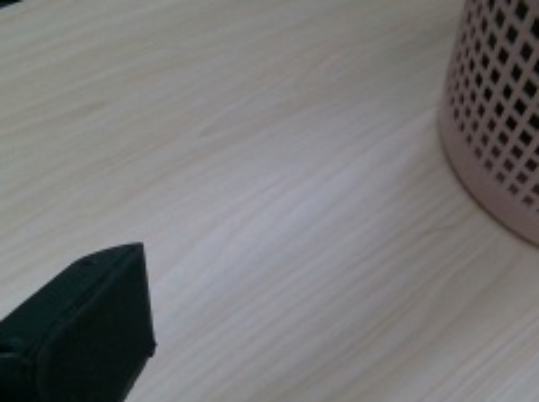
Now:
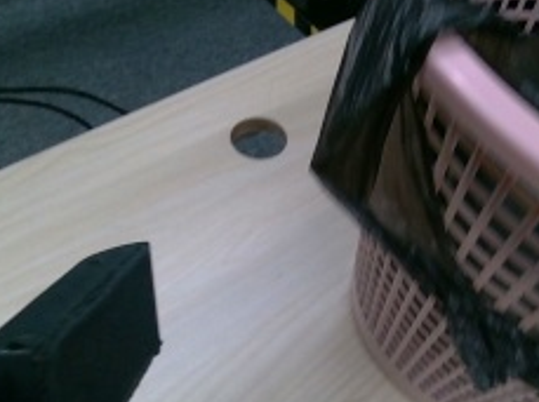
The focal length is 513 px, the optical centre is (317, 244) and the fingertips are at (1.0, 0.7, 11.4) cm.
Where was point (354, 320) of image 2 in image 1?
[442, 148]
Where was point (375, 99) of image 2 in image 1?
out of view
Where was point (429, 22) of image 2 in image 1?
out of view
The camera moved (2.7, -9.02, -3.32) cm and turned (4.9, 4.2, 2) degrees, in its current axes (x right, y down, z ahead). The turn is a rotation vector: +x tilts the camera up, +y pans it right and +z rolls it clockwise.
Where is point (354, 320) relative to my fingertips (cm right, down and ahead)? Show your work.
Match in image 1: (442, 148)
Lens distortion: small
Without the rotation = (442, 148) rotated by (-4.9, -4.2, -2) degrees = (399, 190)
Disparity in y = 190 - 320 = -130 px
Pixels from centre = 190 - 244 = -54 px
Depth = (focal length * move down - pixels from centre * move ahead) / disparity = (513 * (-9.02) - (-54) * (-3.32)) / (-130) = (-4627.26 - 179.28) / (-130) = -4806.54 / (-130) = 37.0 cm
Right of the camera = (x - centre x) * depth / focal length = (354 - 317) * 37.0 / 513 = 2.7 cm
Down from the camera = (y - centre y) * depth / focal length = (320 - 244) * 37.0 / 513 = 5.5 cm
Offset = (right, down, depth) - fingertips = (2.7, 5.5, 37.0) - (1.0, 0.7, 11.4) = (1.7, 4.8, 25.6) cm
Between the fingers? no
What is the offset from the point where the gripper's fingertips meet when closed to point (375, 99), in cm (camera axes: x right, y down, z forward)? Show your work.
Match in image 1: out of view, so can't triangulate
Estimated depth ~ 16.2 cm
Right of the camera = (x - centre x) * depth / focal length = (375 - 317) * 16.2 / 513 = 1.8 cm
Down from the camera = (y - centre y) * depth / focal length = (99 - 244) * 16.2 / 513 = -4.6 cm
Offset = (right, down, depth) - fingertips = (1.8, -4.6, 16.2) - (1.0, 0.7, 11.4) = (0.8, -5.3, 4.8) cm
Between the fingers? no
